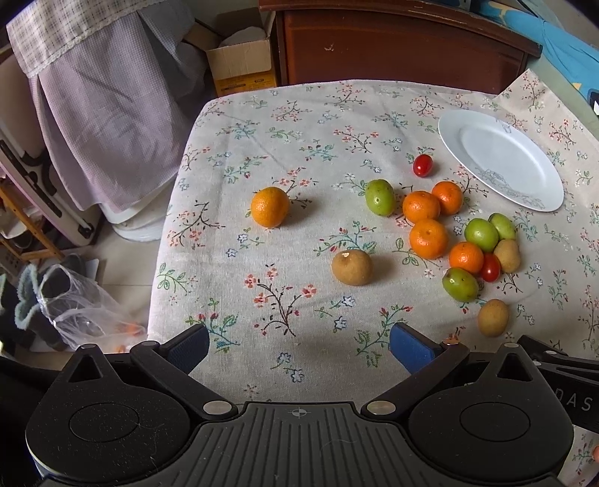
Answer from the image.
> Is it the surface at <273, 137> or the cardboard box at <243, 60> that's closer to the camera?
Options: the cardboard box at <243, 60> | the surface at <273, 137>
the surface at <273, 137>
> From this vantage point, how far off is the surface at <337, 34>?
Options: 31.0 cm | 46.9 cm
31.0 cm
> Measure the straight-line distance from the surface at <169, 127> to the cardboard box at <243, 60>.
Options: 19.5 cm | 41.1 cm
19.5 cm
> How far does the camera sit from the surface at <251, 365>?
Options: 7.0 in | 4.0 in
7.0 in
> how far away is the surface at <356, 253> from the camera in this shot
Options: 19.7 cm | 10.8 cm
19.7 cm
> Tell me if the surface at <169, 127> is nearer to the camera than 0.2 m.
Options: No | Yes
No
